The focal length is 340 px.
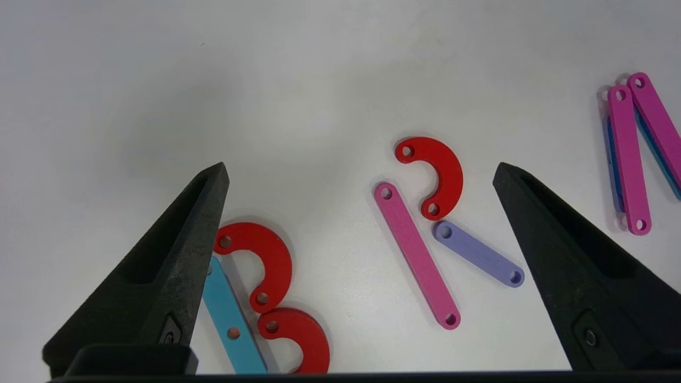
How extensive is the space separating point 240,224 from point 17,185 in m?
0.161

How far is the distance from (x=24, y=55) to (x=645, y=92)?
1.631ft

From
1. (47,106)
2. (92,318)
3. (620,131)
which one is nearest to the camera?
(92,318)

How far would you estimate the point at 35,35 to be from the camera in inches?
9.82

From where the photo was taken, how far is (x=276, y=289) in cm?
25.6

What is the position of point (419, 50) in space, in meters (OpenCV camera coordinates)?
(0.068, -0.114, 0.282)

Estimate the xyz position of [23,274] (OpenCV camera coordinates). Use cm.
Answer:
(-22.4, 6.1, 24.3)

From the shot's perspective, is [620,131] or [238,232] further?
[620,131]

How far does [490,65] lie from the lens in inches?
11.37

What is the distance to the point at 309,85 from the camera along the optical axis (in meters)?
0.270

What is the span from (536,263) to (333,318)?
0.648 feet

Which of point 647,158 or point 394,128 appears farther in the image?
point 647,158

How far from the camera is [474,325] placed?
0.925 ft

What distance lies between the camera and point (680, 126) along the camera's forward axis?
30.9 centimetres

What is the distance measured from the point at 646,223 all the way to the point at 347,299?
26.4 centimetres

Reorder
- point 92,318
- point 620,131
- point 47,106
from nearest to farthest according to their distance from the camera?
point 92,318 → point 47,106 → point 620,131

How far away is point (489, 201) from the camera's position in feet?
0.939

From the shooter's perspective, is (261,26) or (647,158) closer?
(261,26)

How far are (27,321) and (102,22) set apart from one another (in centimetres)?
22.4

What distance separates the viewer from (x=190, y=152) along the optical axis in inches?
10.14

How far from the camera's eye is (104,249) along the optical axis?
0.249 meters

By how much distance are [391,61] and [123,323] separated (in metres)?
0.263

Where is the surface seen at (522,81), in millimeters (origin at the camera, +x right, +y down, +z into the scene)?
(159, -92, 292)
